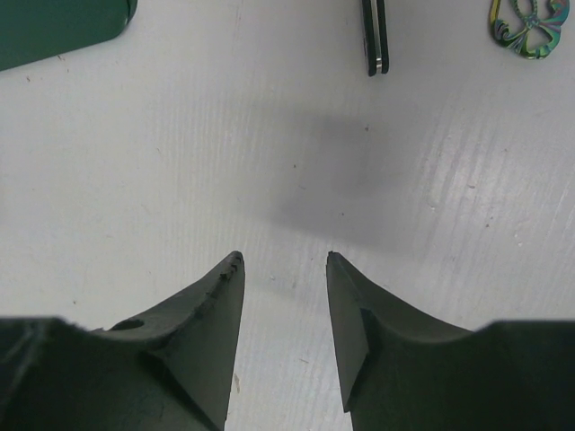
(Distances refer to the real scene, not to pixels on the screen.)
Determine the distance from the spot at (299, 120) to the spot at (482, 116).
0.079 m
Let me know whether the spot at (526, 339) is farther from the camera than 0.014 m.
yes
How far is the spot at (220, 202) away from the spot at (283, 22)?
0.093 m
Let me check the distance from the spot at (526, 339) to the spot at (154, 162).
0.192 m
